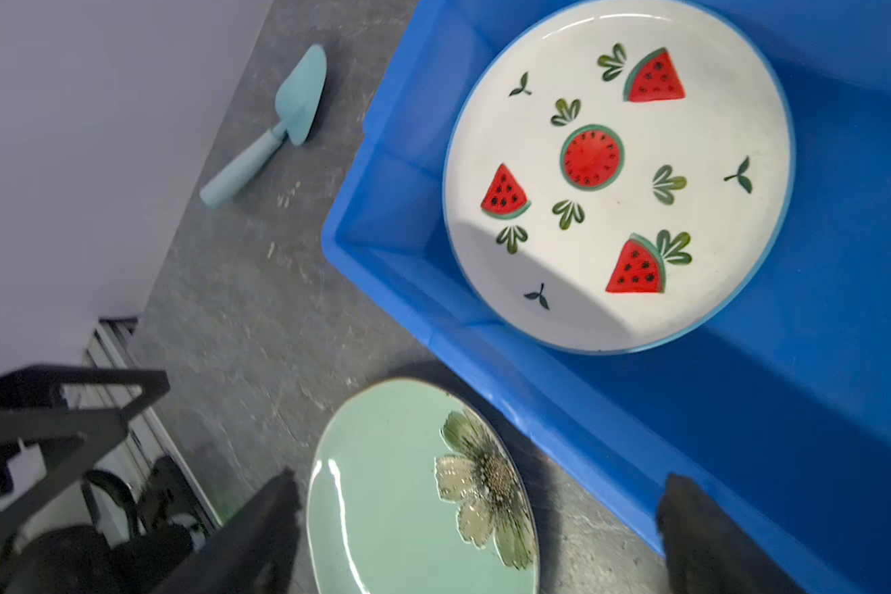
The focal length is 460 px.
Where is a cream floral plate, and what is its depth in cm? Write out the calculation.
Position in the image: (621, 165)
Edges: (500, 54), (737, 291)
Span in pixels = √((737 − 500)² + (291 − 54)²) = 335 px
Real span ≈ 19.6 cm
Depth = focal length × real span ÷ span in pixels = 460 × 19.6 ÷ 335 = 26.9 cm
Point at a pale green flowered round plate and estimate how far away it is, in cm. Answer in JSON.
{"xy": [423, 546], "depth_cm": 32.7}
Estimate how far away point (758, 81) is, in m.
0.241
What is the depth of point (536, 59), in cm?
30.1
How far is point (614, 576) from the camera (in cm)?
27.6
